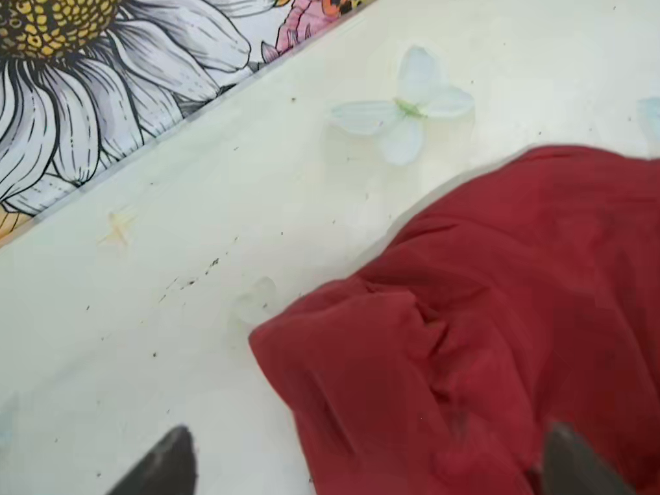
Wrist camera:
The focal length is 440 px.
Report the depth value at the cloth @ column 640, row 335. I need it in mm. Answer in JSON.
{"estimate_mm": 260}
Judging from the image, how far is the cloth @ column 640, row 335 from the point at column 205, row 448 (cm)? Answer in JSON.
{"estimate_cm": 28.1}
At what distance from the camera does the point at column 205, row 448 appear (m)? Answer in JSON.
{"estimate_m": 0.298}
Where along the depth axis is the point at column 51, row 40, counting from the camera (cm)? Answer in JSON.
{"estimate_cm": 31.3}
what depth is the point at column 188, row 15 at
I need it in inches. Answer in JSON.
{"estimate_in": 13.6}
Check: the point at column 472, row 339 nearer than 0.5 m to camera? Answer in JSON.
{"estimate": true}
